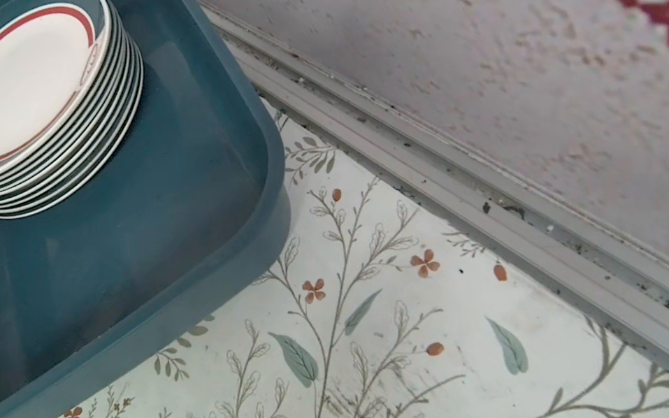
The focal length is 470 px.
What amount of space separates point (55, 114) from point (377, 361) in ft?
0.89

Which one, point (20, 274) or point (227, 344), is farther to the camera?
point (20, 274)

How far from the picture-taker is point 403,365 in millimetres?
248

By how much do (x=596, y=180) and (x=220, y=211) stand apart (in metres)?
0.22

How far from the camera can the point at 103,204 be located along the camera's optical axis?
12.83 inches

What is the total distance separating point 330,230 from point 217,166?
0.09 metres

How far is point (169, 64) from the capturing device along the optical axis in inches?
14.49

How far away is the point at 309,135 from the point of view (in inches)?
12.45

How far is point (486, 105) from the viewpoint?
29.6 cm

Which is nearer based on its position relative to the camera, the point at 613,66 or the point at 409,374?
the point at 613,66

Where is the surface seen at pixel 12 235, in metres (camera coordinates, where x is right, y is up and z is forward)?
(-0.252, -0.020, 0.330)

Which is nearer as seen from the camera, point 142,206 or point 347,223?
point 347,223

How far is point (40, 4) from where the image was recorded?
355 mm

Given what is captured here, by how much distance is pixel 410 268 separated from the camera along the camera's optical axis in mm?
267

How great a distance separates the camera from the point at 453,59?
28.6cm

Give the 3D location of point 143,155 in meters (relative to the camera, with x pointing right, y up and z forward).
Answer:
(-0.146, 0.038, 0.337)

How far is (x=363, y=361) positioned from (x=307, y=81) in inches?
9.37
